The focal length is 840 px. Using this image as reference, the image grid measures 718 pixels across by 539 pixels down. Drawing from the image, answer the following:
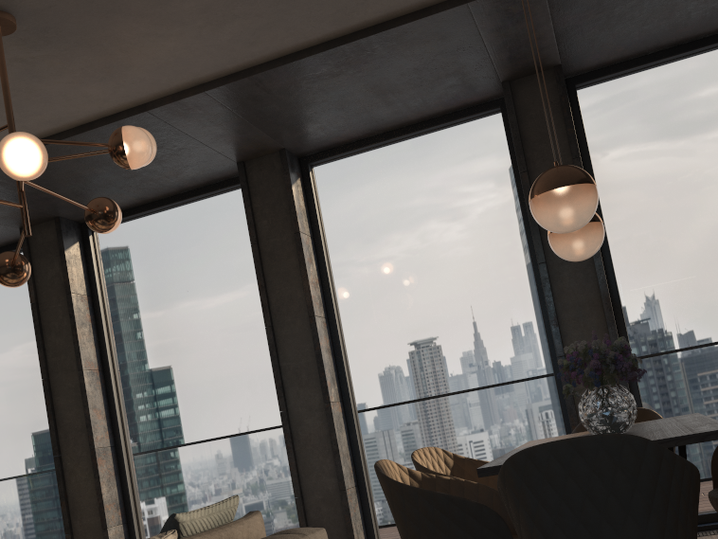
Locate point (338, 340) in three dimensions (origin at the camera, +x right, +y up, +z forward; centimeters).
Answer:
(-14, -51, 593)

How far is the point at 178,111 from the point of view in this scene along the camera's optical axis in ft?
16.6

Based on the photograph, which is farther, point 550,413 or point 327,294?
point 327,294

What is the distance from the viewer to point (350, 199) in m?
6.09

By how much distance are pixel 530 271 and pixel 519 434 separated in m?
1.09

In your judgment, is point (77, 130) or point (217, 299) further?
point (217, 299)

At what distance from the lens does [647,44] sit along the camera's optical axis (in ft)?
17.7

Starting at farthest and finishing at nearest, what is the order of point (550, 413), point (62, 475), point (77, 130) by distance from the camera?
point (62, 475) > point (550, 413) > point (77, 130)

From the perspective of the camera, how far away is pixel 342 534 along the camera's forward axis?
5.50 meters

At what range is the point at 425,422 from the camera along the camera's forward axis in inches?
224

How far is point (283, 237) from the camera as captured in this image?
5.92m

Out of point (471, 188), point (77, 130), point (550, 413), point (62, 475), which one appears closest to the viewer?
point (77, 130)

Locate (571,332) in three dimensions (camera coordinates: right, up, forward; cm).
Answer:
(133, -39, 523)

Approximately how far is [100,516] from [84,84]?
3188mm

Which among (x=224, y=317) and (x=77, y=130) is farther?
(x=224, y=317)

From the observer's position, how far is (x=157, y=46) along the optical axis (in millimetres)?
4394

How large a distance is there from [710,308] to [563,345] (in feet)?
3.10

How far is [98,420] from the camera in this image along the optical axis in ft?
20.6

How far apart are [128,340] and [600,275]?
358 cm

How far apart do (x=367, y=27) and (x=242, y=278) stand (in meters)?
2.32

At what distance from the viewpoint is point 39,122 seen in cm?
498

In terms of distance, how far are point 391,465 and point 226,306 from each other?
132 inches

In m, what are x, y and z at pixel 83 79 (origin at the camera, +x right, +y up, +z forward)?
(-1.46, 1.00, 4.57)
